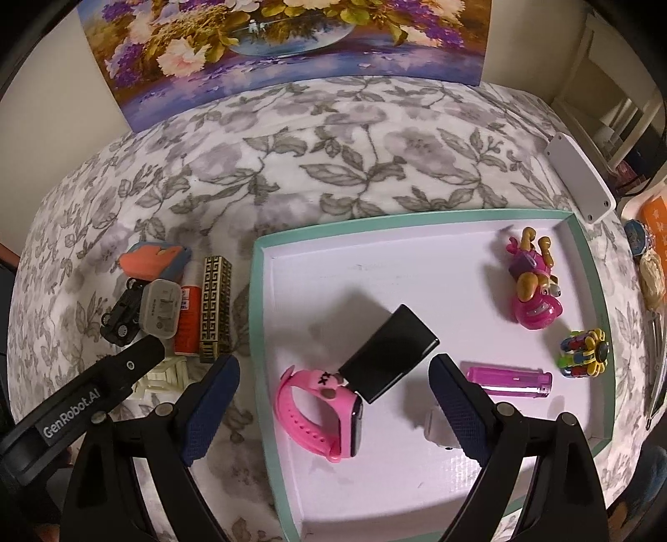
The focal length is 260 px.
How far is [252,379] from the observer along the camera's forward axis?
0.553ft

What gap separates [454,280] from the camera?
176 millimetres

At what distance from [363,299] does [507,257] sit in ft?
0.427

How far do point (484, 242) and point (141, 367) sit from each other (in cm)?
25.8

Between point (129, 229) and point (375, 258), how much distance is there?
27.2 centimetres

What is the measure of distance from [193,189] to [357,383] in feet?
0.781

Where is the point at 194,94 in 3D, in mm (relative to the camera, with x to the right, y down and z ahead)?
(-211, -294, 267)

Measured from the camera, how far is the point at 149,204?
221 mm

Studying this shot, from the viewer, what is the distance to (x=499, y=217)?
0.167 meters

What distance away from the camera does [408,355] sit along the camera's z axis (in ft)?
0.412

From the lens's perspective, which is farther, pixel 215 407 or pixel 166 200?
pixel 166 200

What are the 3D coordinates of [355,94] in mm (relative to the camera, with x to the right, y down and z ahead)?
(29, -241, 254)

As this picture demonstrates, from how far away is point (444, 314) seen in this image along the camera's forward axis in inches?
6.68

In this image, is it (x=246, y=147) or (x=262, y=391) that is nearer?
(x=262, y=391)

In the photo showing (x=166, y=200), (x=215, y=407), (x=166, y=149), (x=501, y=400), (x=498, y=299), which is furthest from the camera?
(x=166, y=149)

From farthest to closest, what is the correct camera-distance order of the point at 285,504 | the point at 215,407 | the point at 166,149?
the point at 166,149 > the point at 285,504 > the point at 215,407

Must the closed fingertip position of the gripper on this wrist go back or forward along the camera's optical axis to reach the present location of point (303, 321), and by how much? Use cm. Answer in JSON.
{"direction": "forward", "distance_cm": 4.7}

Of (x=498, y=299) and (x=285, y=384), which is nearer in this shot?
(x=285, y=384)

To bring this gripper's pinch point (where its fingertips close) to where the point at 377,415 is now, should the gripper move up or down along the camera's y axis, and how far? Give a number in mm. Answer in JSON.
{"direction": "down", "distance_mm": 50}

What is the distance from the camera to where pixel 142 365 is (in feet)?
0.359

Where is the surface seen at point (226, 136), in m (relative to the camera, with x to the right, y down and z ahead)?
(-0.125, -0.178, 0.247)

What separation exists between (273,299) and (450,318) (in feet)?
0.420

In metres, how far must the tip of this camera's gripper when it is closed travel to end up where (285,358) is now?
0.054

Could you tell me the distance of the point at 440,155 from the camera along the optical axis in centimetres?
21.5

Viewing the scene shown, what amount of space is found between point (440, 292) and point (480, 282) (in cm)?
3.7

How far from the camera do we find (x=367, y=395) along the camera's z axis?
0.124m

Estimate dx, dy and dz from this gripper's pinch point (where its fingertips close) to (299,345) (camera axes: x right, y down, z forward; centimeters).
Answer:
(-2.3, 0.4, 4.3)
